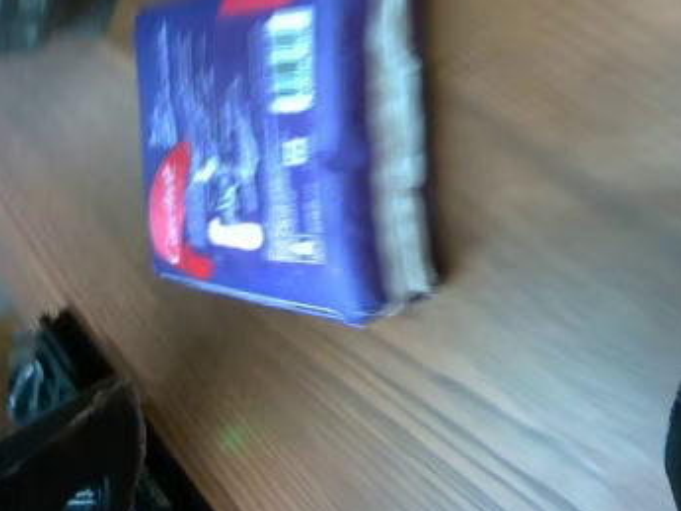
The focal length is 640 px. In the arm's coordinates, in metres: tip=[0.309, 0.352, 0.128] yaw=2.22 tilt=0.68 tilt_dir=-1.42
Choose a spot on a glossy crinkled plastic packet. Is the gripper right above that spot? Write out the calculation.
Glossy crinkled plastic packet: pixel (281, 89)
Spot straight below the gripper: (651, 245)
Offset right in the image ~ -0.112 m
Offset up in the image ~ 0.050 m
Image right, in the arm's axes = (cos(yaw), sin(yaw)) = (cos(2.22), sin(2.22)) = (-0.605, 0.797)
Image up, in the arm's axes = (-sin(yaw), cos(yaw)) = (-0.797, -0.605)
Move = offset right * image right + offset up * image up = -0.112 * (-0.605, 0.797) + 0.050 * (-0.797, -0.605) = (0.028, -0.120) m
Goal = tip + move = (0.309, 0.352) + (0.028, -0.120) = (0.337, 0.232) m
Distance to move = sqrt(0.028**2 + (-0.120)**2) = 0.123 m
Lined up (within 0.02 m)? 0.123 >= 0.02, so no
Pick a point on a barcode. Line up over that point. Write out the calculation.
Barcode: pixel (291, 24)
Spot straight below the gripper: (651, 245)
Offset right in the image ~ -0.105 m
Offset up in the image ~ 0.071 m
Image right, in the arm's axes = (cos(yaw), sin(yaw)) = (cos(2.22), sin(2.22)) = (-0.605, 0.797)
Image up, in the arm's axes = (-sin(yaw), cos(yaw)) = (-0.797, -0.605)
Move = offset right * image right + offset up * image up = -0.105 * (-0.605, 0.797) + 0.071 * (-0.797, -0.605) = (0.007, -0.127) m
Goal = tip + move = (0.309, 0.352) + (0.007, -0.127) = (0.316, 0.225) m
Distance to move = sqrt(0.007**2 + (-0.127)**2) = 0.127 m
Lined up before the move (within 0.02 m)? 0.127 >= 0.02, so no
